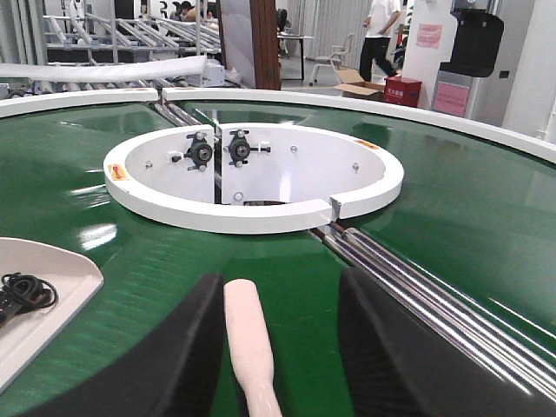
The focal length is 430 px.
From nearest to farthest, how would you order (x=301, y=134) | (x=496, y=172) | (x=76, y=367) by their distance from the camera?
(x=76, y=367) → (x=496, y=172) → (x=301, y=134)

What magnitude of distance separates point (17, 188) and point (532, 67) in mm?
3541

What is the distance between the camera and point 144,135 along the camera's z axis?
1.032m

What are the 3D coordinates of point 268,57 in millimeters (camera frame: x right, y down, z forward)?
(-49, -666, 2095)

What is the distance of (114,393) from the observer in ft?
0.229

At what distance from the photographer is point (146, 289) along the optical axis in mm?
550

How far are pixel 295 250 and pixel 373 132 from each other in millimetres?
807

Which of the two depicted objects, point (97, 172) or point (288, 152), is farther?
point (288, 152)

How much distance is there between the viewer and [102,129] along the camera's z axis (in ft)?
3.956

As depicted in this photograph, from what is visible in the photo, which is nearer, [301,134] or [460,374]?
[460,374]

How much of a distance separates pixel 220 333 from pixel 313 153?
109.9 cm

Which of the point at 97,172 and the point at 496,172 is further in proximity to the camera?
the point at 496,172

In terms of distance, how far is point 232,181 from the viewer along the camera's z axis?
1225 mm

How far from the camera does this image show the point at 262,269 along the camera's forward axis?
607 mm

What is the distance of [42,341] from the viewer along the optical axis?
45.7 cm

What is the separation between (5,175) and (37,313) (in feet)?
1.572

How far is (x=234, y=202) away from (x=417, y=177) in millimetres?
525

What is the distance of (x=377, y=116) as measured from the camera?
157.4 cm

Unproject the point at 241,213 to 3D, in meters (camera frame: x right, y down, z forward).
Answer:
(-0.058, 0.031, 0.684)

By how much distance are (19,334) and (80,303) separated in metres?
0.069

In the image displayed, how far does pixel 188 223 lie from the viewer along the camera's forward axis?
0.689 m

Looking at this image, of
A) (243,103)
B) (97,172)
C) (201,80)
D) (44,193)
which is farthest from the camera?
(201,80)

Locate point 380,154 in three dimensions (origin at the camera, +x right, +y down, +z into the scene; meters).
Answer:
(0.244, -0.095, 1.025)
